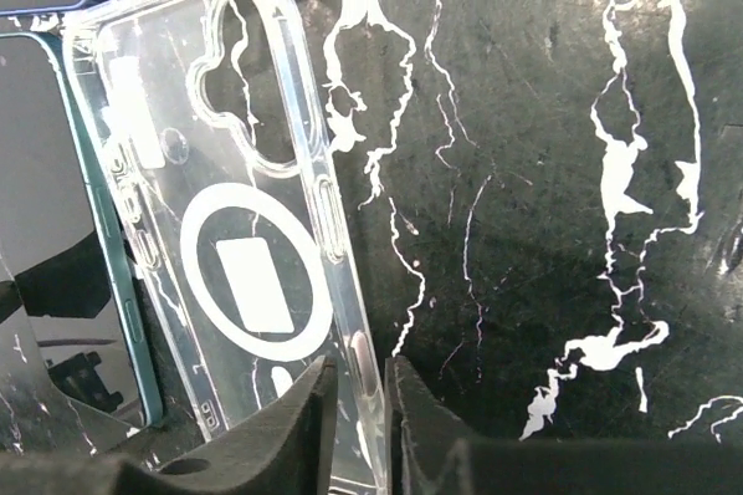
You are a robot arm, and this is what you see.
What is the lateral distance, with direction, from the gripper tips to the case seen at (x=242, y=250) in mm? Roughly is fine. 35 left
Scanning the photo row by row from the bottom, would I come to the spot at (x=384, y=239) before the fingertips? no
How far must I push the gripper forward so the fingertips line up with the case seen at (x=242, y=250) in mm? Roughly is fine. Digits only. 35
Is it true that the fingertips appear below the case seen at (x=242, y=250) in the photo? yes
